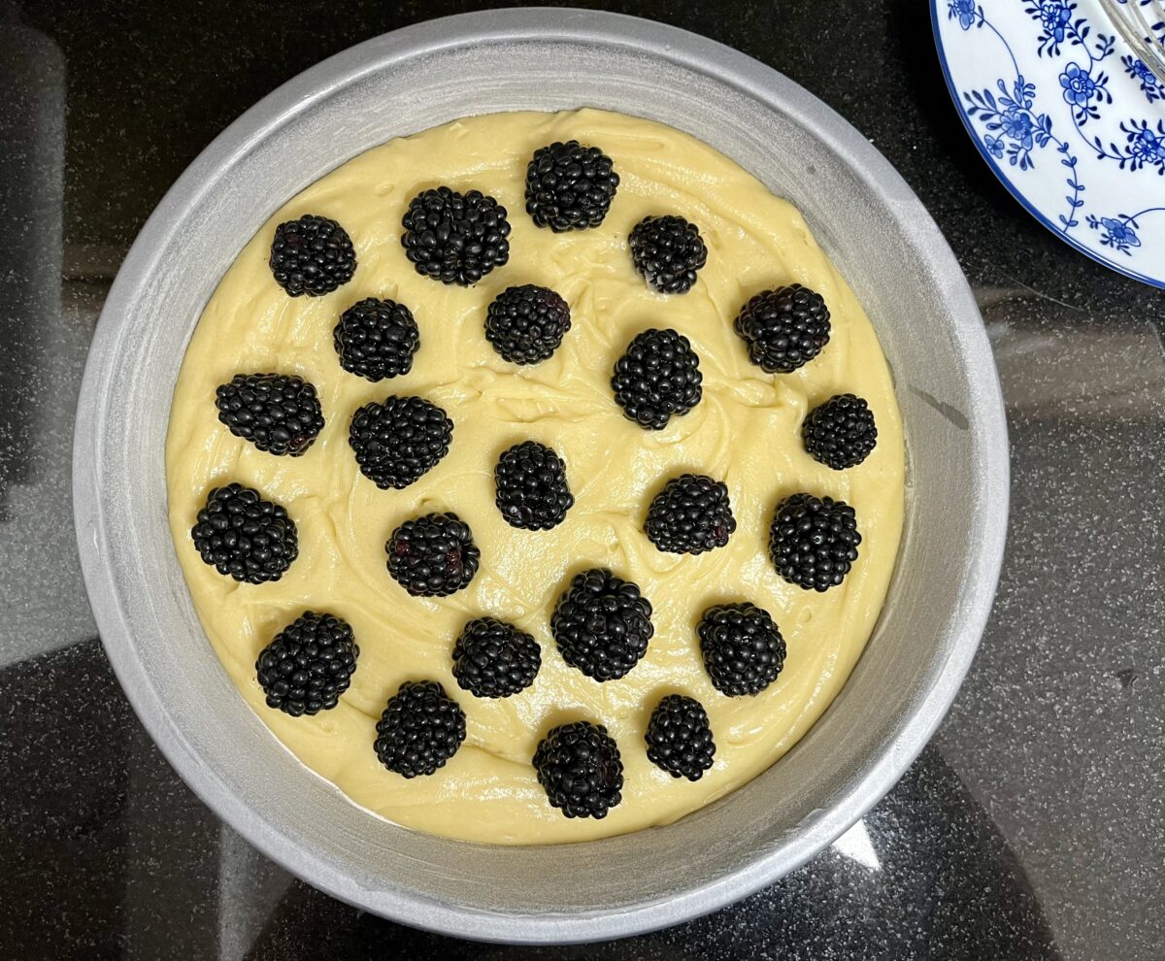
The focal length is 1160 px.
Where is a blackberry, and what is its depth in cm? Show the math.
Position in the image: (272, 412)
Endpoints: (215, 392), (322, 427)
Size in pixels = √((322 - 215)² + (427 - 392)²) = 113 px
Actual size ≈ 2.8 cm
Distance from the camera = focal length · actual size / size in pixels = 1160 · 2.8 / 113 = 28.7 cm
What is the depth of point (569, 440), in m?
0.304
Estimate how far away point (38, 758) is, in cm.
33.5
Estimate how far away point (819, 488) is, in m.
0.310
